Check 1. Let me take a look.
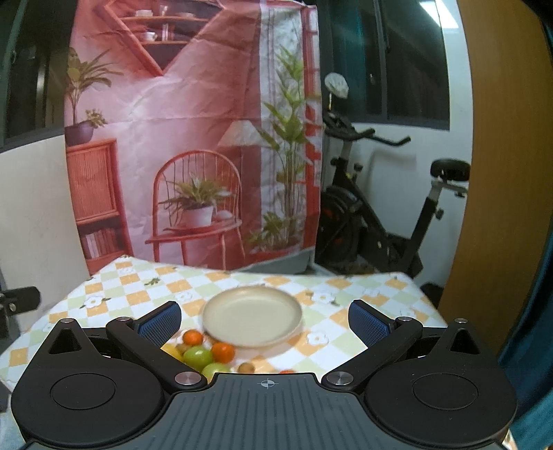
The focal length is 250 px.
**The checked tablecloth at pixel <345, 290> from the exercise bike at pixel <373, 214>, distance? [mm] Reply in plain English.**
Straight line: 845 mm.

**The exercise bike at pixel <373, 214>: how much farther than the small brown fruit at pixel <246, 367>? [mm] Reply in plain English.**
by 939 mm

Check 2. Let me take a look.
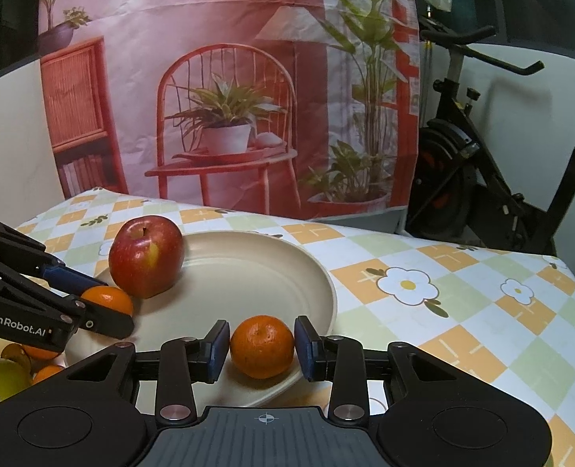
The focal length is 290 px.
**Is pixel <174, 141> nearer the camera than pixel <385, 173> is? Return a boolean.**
True

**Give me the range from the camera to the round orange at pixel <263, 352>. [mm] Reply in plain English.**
About 127 mm.

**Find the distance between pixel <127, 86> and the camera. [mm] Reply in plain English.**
About 649 mm from the camera.

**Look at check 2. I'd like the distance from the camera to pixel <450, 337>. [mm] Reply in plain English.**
About 183 mm.

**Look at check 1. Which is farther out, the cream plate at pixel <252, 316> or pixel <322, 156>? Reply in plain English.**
Pixel <322, 156> lies farther out.

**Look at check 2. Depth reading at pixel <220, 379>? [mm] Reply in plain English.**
About 155 mm from the camera.

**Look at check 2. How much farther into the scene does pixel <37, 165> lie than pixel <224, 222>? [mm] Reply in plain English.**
Just about 482 mm.

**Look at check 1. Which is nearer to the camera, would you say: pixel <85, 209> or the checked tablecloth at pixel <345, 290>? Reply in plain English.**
The checked tablecloth at pixel <345, 290>, by the look of it.

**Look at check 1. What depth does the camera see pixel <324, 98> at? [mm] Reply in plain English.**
Pixel <324, 98> sits about 1633 mm away.

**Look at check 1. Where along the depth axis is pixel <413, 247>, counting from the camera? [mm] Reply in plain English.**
1112 mm from the camera.

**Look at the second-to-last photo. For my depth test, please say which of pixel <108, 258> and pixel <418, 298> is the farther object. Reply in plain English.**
Pixel <108, 258> is farther.

